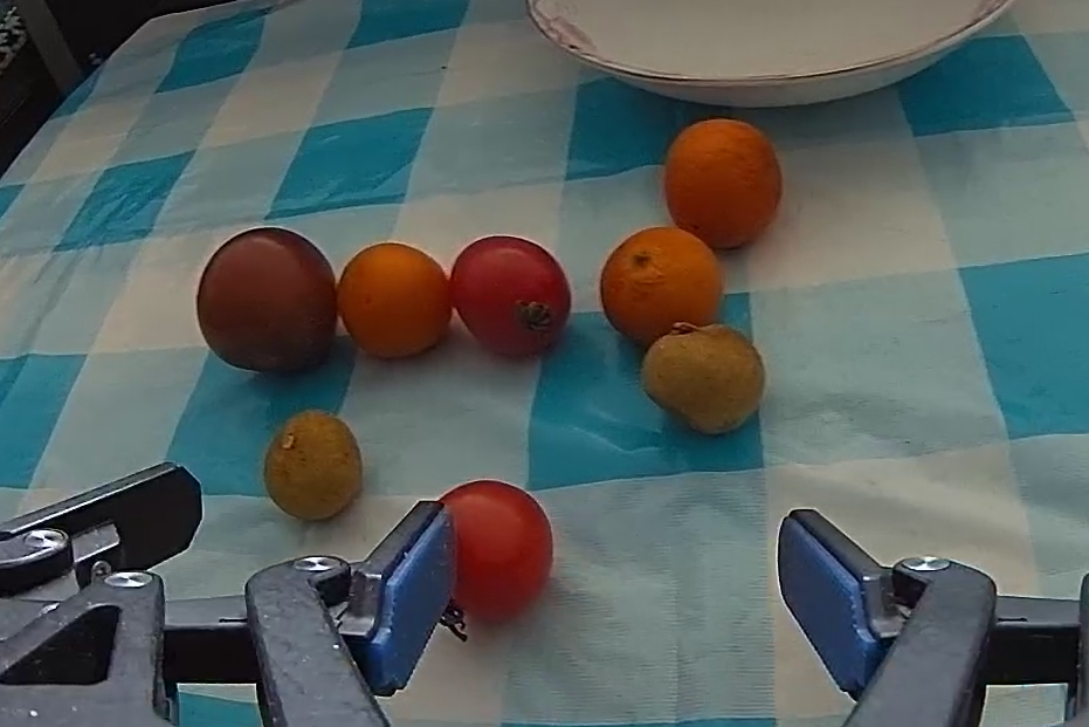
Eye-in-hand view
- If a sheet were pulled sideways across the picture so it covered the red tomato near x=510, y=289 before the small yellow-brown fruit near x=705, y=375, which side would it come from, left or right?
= left
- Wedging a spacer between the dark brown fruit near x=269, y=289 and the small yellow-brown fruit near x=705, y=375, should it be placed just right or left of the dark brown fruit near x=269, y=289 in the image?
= right
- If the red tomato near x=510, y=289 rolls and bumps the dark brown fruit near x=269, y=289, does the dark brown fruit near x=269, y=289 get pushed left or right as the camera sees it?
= left
